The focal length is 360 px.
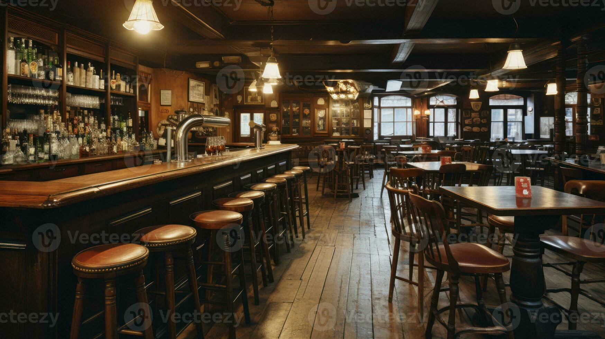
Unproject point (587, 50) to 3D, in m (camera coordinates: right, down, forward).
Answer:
(4.63, -1.93, 5.89)

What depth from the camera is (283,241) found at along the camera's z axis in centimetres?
431

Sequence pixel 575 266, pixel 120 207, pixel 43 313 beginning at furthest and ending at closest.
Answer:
pixel 575 266 → pixel 120 207 → pixel 43 313

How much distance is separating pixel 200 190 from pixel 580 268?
105 inches

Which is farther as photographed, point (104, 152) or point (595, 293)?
point (104, 152)

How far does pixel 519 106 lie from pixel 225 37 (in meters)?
12.5

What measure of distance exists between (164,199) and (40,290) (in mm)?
931

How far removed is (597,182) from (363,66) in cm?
606

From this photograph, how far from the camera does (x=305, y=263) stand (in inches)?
143

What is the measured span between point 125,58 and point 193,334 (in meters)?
4.81

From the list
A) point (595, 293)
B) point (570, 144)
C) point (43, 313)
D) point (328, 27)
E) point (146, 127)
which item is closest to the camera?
point (43, 313)

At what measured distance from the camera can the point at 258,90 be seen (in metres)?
10.9

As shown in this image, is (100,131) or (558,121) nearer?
(100,131)

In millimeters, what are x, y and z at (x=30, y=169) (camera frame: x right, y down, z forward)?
(-2615, 2, 3490)

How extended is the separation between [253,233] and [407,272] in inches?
58.4

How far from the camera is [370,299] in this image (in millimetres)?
2801

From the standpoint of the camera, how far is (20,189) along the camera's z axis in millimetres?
1527

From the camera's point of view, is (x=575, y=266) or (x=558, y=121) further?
(x=558, y=121)

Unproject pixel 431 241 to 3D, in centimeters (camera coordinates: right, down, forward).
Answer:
(76, 43, 213)

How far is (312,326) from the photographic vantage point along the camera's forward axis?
2.40m

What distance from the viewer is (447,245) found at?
1926mm

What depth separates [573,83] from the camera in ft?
39.4

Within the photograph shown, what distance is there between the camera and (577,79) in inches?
227
